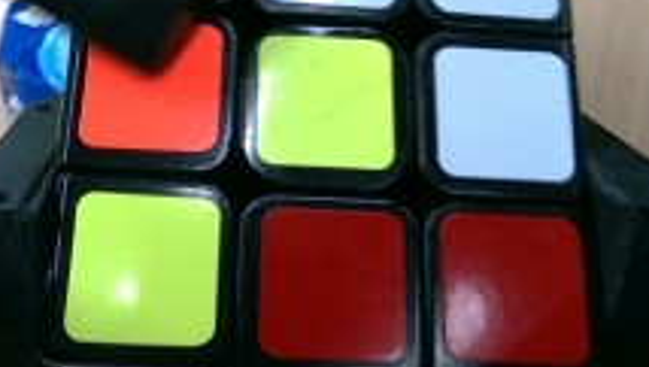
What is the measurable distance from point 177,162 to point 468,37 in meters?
0.039

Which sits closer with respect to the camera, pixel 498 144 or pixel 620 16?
pixel 498 144

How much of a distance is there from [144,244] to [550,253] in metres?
0.046

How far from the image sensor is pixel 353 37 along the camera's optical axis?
0.266 feet

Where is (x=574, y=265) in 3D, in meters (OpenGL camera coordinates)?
(0.028, -0.009, -0.081)

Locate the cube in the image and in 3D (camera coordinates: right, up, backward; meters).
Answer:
(322, 104), at (0.000, 0.010, -0.079)

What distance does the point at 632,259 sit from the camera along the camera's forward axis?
79mm

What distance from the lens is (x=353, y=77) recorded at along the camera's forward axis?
80 mm

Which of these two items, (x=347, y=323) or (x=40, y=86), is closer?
(x=347, y=323)

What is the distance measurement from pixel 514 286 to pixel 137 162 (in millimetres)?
45

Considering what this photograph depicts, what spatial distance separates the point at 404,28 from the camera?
83 millimetres

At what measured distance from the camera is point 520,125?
83mm

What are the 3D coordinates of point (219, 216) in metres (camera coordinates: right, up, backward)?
(-0.012, -0.004, -0.075)

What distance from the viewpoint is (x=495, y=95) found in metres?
0.084

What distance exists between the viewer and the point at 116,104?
0.248 feet

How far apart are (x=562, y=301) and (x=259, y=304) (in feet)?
0.111

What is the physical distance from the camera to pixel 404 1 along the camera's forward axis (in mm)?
83
